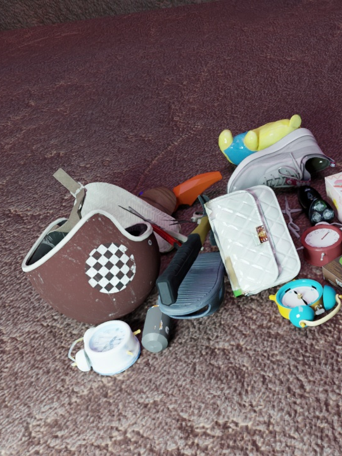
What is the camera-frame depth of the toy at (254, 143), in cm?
144.6
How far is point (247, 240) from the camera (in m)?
1.044
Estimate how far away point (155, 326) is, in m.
1.006
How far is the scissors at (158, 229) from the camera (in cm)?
117.0
